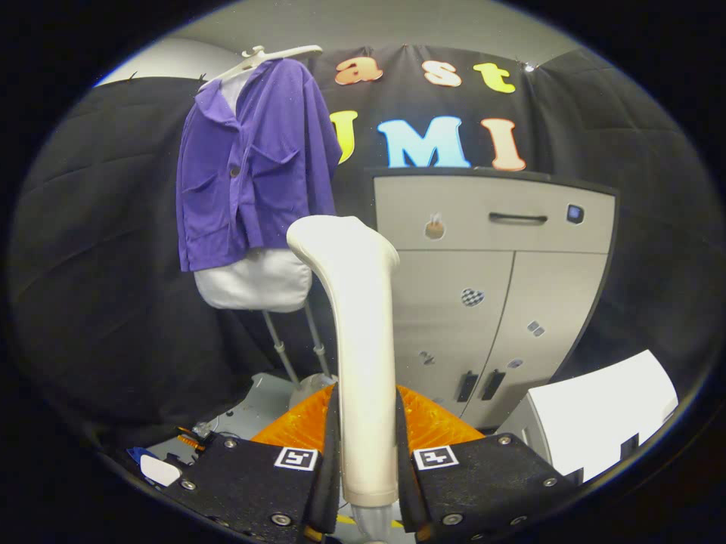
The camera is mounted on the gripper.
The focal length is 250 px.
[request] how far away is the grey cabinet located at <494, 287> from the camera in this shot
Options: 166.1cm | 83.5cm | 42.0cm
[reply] 42.0cm
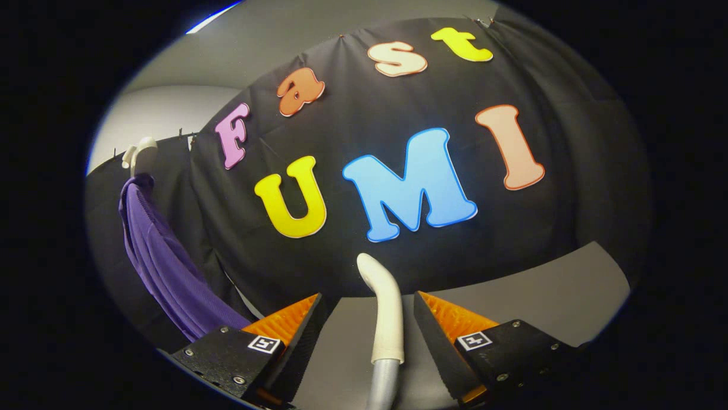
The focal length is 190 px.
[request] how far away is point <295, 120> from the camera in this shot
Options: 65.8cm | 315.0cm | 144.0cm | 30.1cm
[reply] 65.8cm
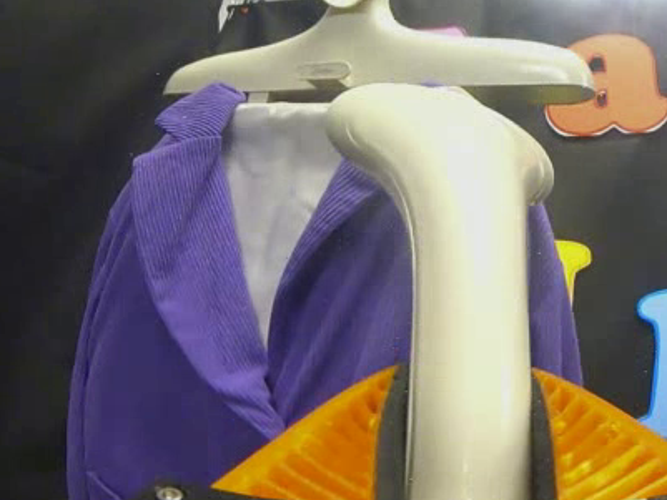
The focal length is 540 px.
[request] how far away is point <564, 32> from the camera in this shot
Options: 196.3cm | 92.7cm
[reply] 92.7cm
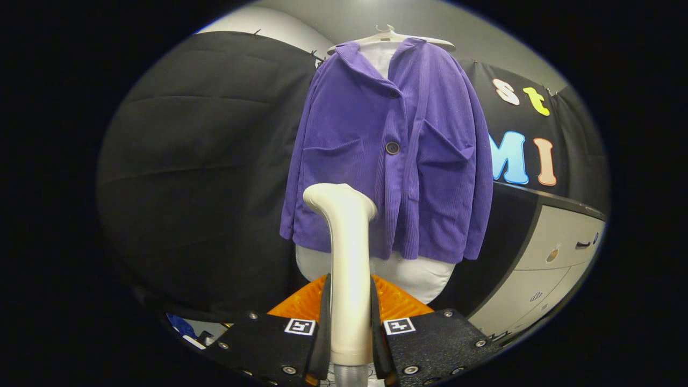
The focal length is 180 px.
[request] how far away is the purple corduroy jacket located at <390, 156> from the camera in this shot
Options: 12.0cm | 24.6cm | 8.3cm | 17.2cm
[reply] 24.6cm
